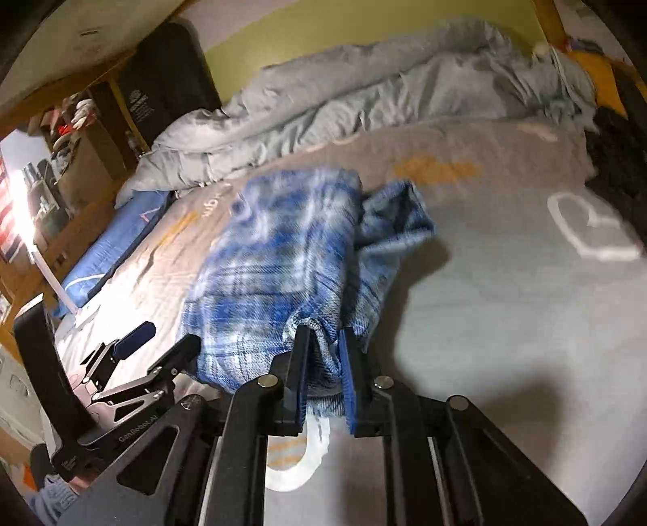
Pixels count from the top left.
Estimate the distance between the camera and the point at (381,353). In mm, please.
162 mm.
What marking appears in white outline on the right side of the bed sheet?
A heart shape
Answer this for the image: the point at (267,311) closer to the camera than the point at (413,301)?
Yes.
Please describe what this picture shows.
A black robotic or hand-held gripper is holding a bundled blue and white checked cloth item on an unmade bed, with a cluttered shelf to the left.
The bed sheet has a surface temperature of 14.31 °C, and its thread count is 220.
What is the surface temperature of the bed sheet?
The surface temperature of the bed sheet is 14.31 °C.
Which one is farther, camera-wise: the plaid shirt @ (279,259) or the point at (174,220)?
The point at (174,220).
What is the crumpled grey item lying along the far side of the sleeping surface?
A rumpled duvet
